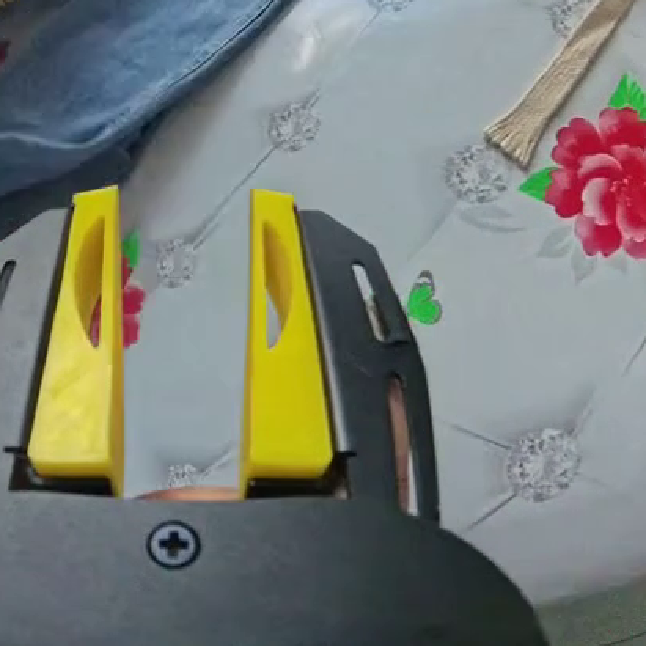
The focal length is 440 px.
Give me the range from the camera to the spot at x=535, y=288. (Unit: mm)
254 mm
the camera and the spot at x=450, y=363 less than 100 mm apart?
no
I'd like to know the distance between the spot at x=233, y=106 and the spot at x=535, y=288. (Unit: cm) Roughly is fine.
26 cm
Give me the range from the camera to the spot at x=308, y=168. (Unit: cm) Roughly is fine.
30 cm
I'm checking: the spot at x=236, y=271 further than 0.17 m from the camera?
yes
